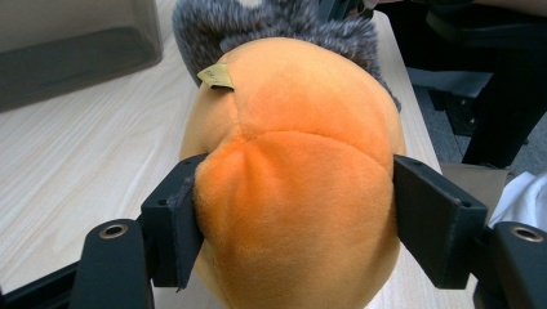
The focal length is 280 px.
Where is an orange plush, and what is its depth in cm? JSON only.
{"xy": [298, 133], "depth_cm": 7.9}
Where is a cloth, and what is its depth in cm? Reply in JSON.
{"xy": [521, 207], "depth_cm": 27.3}
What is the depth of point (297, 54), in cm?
9.1
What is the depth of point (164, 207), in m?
0.067
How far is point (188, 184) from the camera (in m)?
0.078
